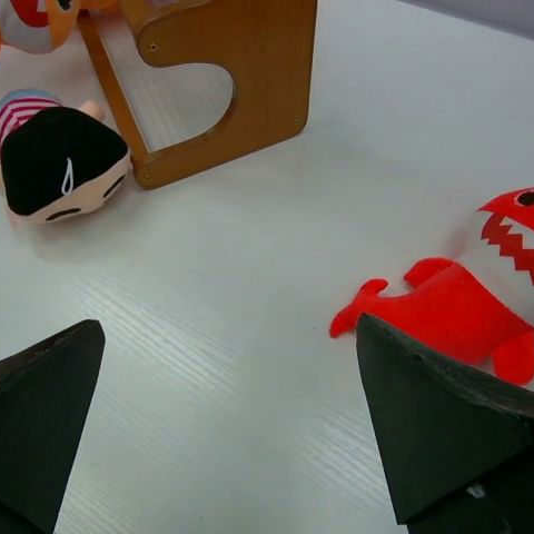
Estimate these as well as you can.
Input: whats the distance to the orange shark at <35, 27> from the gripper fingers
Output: roughly 41.4 centimeters
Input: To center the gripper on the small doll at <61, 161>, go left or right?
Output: The answer is left.
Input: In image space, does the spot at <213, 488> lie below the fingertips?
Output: Yes.
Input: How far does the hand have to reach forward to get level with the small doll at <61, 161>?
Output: It's 22.8 centimeters.
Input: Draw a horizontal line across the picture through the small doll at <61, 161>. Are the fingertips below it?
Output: Yes.
